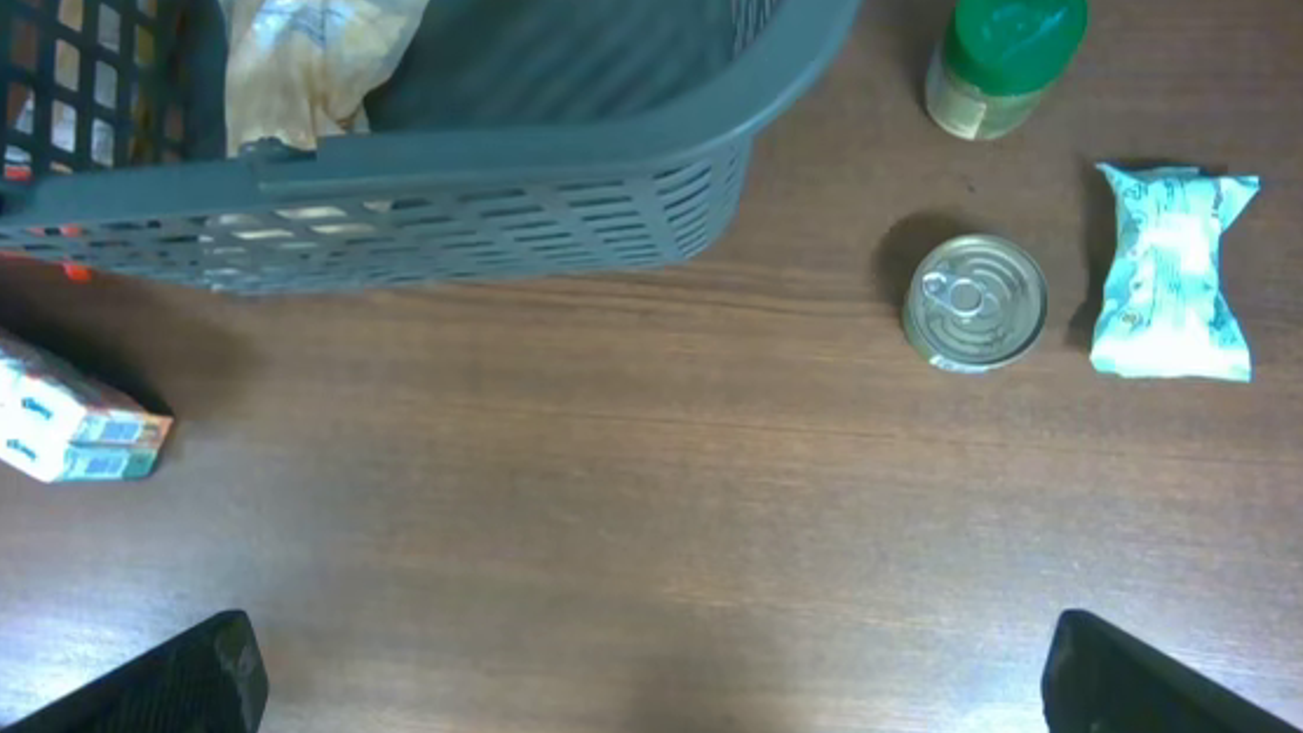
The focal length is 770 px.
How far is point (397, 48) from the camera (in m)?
0.486
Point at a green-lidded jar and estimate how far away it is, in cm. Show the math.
Location: (1017, 29)
Edges: (952, 23), (1059, 76)
Apparent size = sqrt((1059 - 952)**2 + (76 - 23)**2) = 119 px
Real size ~ 6.2 cm
Depth = focal length * real size / apparent size = 770 * 6.2 / 119 = 40.1 cm
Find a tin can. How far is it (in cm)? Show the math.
Location: (975, 304)
Edges: (907, 304), (1045, 304)
Apparent size = 1045 - 907 = 138 px
Real size ~ 7.5 cm
Depth = focal length * real size / apparent size = 770 * 7.5 / 138 = 41.8 cm
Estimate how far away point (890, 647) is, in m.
0.442
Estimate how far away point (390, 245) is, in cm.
36.0
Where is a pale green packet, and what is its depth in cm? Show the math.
Location: (1168, 334)
Edges: (1170, 376), (1179, 167)
Apparent size = sqrt((1179 - 1170)**2 + (376 - 167)**2) = 209 px
Real size ~ 11.8 cm
Depth = focal length * real size / apparent size = 770 * 11.8 / 209 = 43.5 cm
